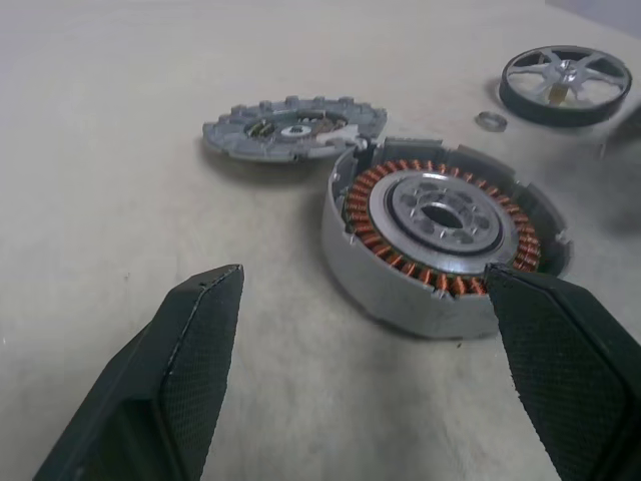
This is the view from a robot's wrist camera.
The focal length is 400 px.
How far away from the viewer does the spoked rotor seen at column 566, row 82 sit (m)?
Answer: ~0.240m
If you measured straight from point column 519, row 371 to the spoked rotor seen at column 566, row 82 with a ruler, what would you get (m)?
Answer: ~0.229m
More than 0.07m between the camera and point column 308, row 161? Yes or no?
Answer: Yes
Say the depth of point column 99, row 219. [m]
Answer: ~0.138m
What's the camera depth reading for point column 18, row 395 (m)?
Answer: ~0.095m
Between point column 474, row 298 and point column 308, row 161, how far is it (m)?
Answer: ~0.099m
